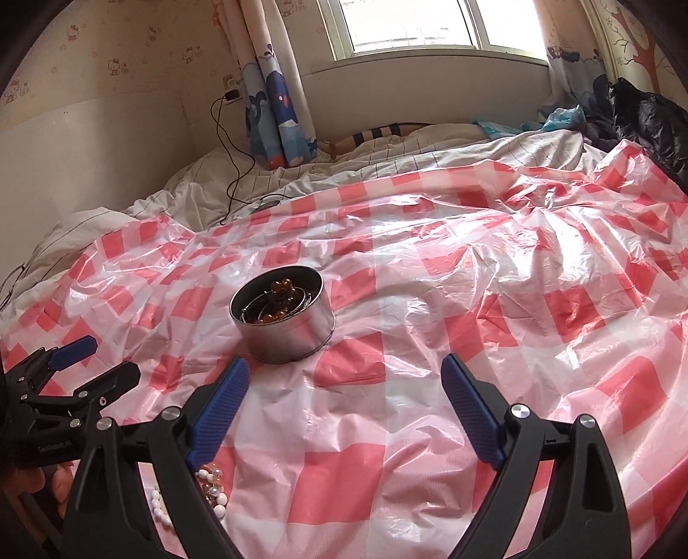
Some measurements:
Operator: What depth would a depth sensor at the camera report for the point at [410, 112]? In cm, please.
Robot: About 87.5 cm.
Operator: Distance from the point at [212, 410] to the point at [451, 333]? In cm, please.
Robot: About 18.1 cm apart.
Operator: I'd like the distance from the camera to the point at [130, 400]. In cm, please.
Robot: The point at [130, 400] sits about 20.7 cm away.
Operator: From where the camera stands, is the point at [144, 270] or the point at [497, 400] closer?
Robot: The nearer one is the point at [497, 400].
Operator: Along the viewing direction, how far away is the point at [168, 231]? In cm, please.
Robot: The camera is 54.8 cm from the point at [168, 231].
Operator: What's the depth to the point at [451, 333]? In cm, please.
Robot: The point at [451, 333] sits about 20.1 cm away.
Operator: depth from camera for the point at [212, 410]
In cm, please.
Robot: 7.8 cm.
